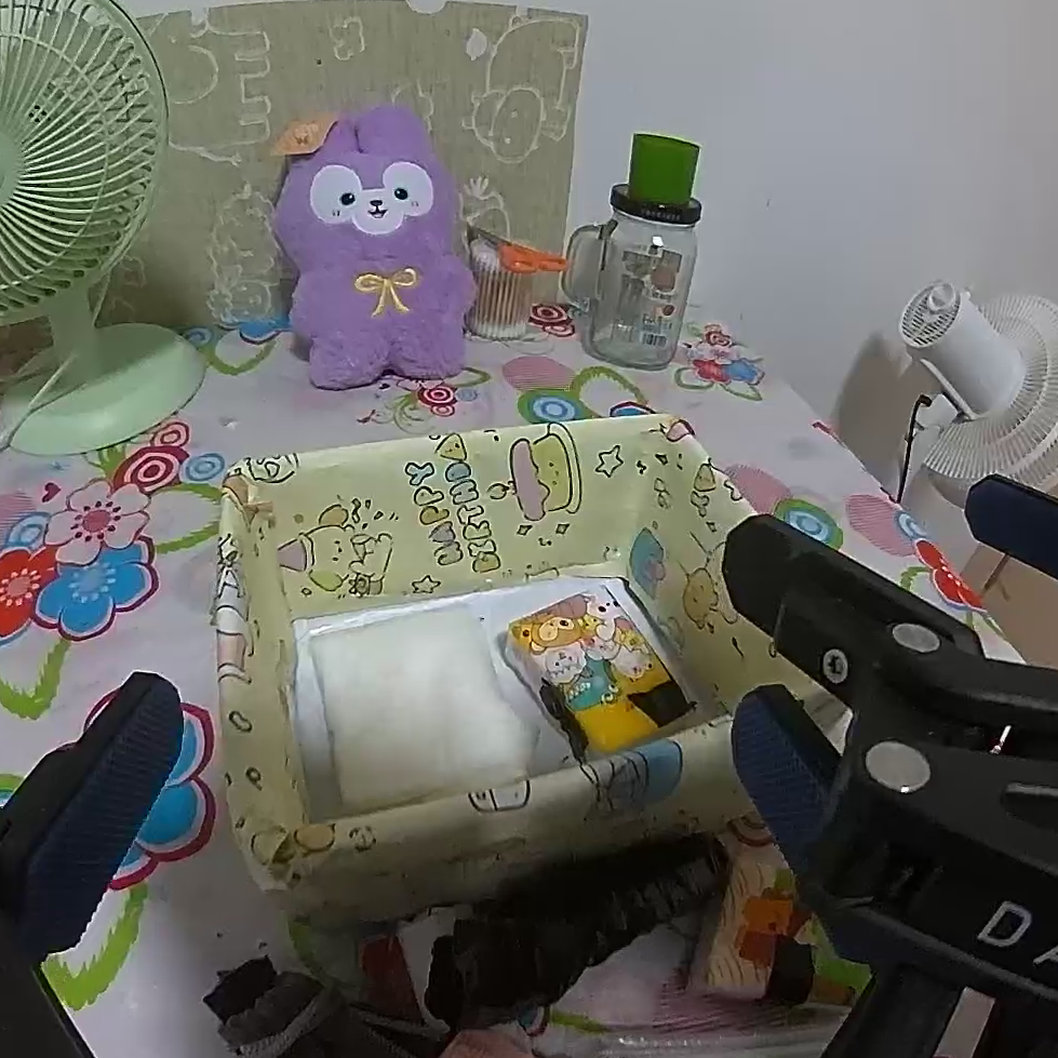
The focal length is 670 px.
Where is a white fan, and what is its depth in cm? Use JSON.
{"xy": [1013, 365], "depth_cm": 55.4}
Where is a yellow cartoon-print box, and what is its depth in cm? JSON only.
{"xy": [610, 497], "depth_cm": 29.9}
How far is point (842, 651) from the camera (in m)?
0.079
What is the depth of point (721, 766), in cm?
16.6
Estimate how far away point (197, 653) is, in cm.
29.3
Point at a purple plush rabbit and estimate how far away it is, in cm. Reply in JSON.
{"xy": [370, 210], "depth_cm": 44.3}
